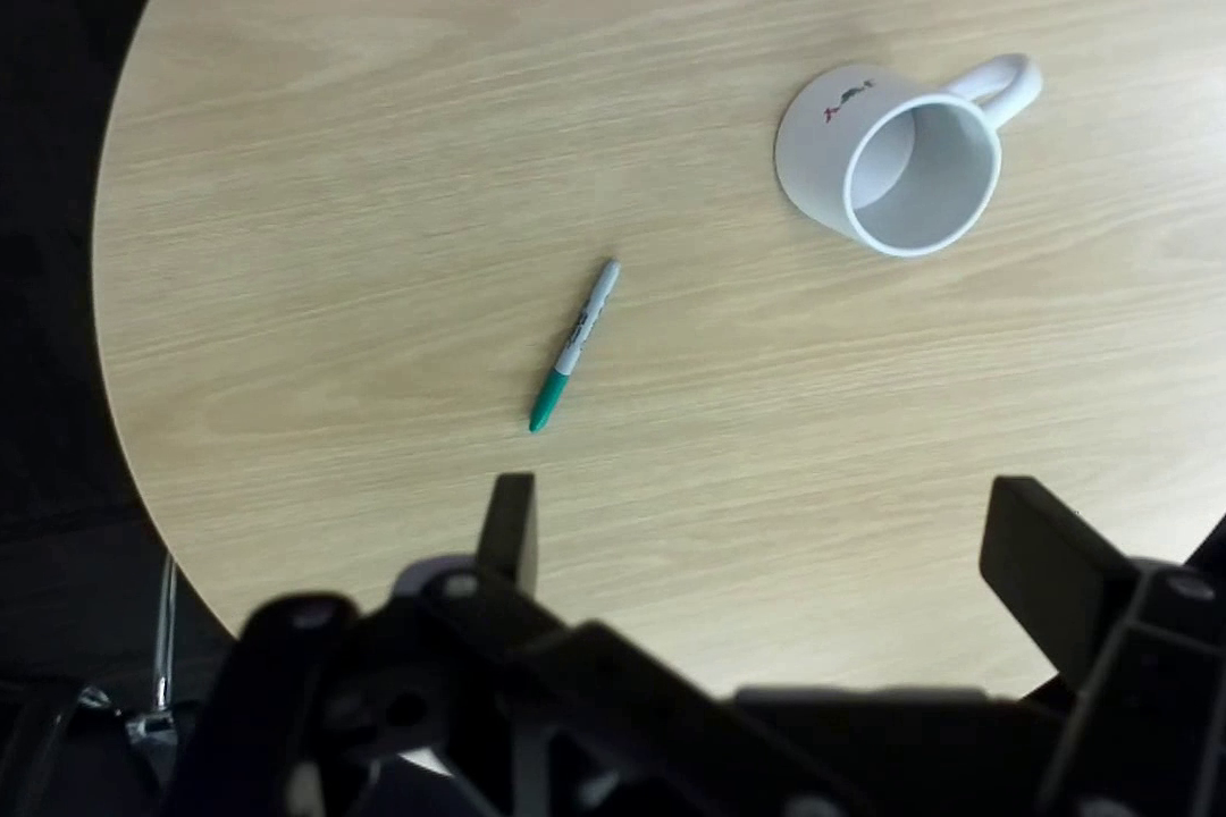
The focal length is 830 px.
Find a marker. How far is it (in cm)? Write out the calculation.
Location: (552, 389)
Edges: (531, 430), (615, 261)
Apparent span = sqrt((615 - 531)**2 + (430 - 261)**2) = 189 px
Real span ~ 13.0 cm
Depth = focal length * real span / apparent span = 830 * 13.0 / 189 = 57.1 cm
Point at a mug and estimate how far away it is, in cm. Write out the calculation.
Location: (890, 154)
Edges: (776, 168), (1001, 153)
Apparent span = sqrt((1001 - 776)**2 + (168 - 153)**2) = 225 px
Real span ~ 12.9 cm
Depth = focal length * real span / apparent span = 830 * 12.9 / 225 = 47.6 cm
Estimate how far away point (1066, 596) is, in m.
0.132
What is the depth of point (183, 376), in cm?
53.9
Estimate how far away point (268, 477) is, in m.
0.580
